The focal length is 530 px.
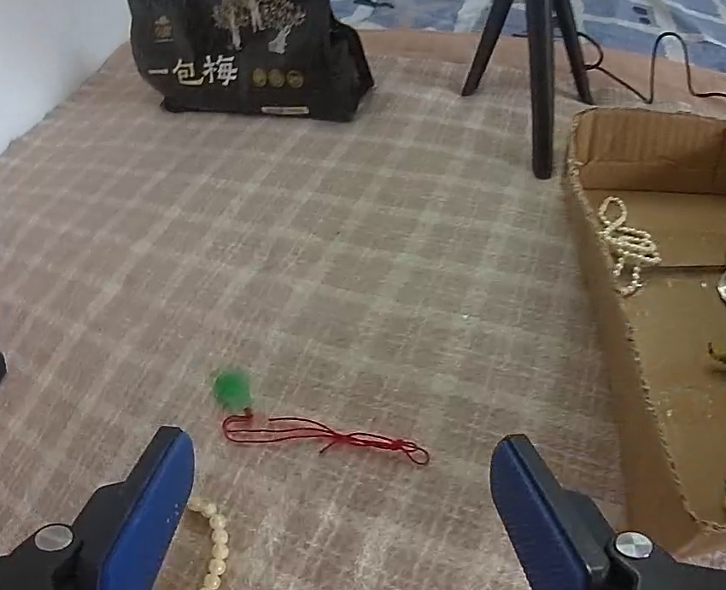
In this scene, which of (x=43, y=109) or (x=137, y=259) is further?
(x=43, y=109)

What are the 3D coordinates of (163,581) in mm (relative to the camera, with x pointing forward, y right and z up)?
(207, -91, -134)

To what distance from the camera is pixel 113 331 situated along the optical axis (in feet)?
1.020

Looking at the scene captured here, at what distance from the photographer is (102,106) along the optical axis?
54.9 centimetres

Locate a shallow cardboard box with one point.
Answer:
[630,387]

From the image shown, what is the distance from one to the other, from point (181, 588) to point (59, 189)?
0.390 meters

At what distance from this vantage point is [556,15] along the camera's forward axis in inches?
14.23

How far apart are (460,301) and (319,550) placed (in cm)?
15.4

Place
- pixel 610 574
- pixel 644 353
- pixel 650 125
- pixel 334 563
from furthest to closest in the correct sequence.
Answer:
pixel 650 125 > pixel 644 353 > pixel 334 563 > pixel 610 574

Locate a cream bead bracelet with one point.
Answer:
(199,575)

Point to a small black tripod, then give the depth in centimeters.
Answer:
(540,45), 33.2 centimeters

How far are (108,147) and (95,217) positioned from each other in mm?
121

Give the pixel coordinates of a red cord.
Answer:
(331, 440)

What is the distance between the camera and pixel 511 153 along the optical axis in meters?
0.384

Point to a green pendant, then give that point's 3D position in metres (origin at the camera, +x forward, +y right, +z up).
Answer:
(231, 387), at (0.272, -0.070, -0.049)

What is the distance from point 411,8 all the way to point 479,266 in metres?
0.511

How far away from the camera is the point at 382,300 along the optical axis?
300 millimetres

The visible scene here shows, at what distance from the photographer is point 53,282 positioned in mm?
349

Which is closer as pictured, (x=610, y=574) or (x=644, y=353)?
(x=610, y=574)

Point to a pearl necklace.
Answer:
(626, 242)

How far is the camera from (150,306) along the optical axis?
0.320 metres

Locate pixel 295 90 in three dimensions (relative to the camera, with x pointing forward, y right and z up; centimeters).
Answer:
(42.8, -5.7, 17.7)

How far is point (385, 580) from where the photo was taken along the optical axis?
0.199 m
